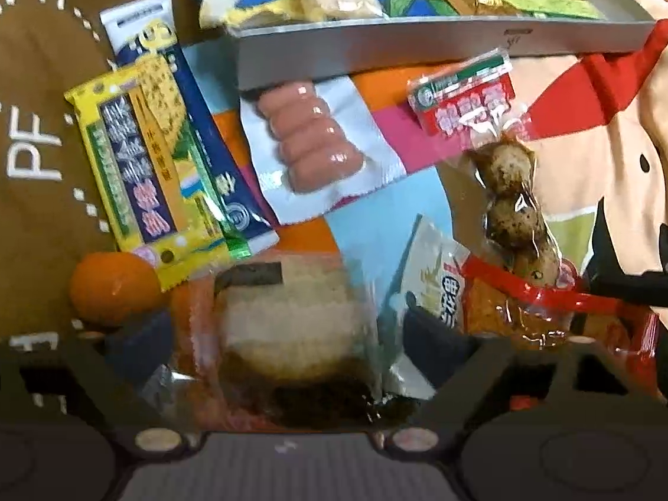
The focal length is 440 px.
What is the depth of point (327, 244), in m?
0.187
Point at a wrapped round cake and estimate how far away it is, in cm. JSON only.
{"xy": [289, 329], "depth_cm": 14.6}
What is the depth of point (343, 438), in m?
0.060
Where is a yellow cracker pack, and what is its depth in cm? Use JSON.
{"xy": [143, 158], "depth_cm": 18.8}
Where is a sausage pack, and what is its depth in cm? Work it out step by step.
Position in the image: (314, 145)
Edges: (254, 168), (371, 115)
Size in pixels = √((371 − 254)² + (168 − 115)²) = 128 px
Actual size ≈ 6.4 cm
Depth = focal length × actual size / size in pixels = 440 × 6.4 / 128 = 22.0 cm
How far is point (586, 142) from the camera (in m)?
0.233
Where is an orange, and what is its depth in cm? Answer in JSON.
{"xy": [113, 287], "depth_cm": 15.2}
